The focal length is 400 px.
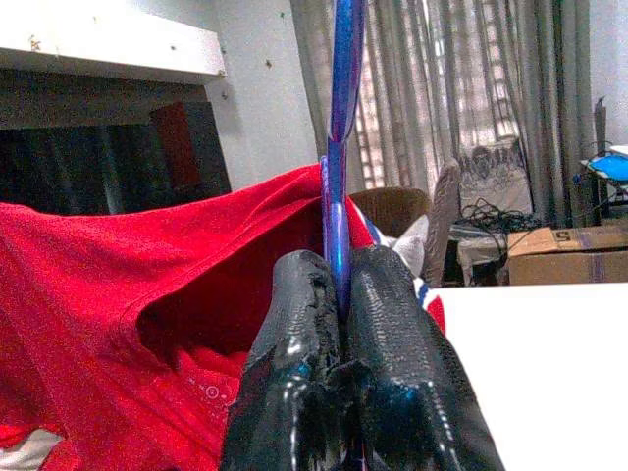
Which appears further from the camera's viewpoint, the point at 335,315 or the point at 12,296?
the point at 12,296

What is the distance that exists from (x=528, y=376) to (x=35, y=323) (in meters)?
0.501

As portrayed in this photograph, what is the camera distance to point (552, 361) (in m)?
0.476

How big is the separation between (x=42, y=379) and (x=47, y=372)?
0.013 m

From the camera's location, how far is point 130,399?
0.892ft

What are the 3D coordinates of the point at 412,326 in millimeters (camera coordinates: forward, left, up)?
(66, -16, -16)

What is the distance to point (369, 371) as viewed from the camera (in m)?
0.060

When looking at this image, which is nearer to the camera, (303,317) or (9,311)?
(303,317)

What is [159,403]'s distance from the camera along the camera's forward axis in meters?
0.270

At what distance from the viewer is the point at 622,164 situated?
1.247 meters

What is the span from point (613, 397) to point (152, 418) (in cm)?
44.1

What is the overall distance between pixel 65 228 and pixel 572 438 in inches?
18.66

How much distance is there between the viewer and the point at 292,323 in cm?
6.7

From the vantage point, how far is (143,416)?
10.64 inches

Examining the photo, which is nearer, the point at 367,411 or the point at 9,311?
the point at 367,411

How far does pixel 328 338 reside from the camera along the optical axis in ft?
0.218

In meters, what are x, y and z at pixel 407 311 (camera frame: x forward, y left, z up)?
(0.070, -0.016, -0.014)
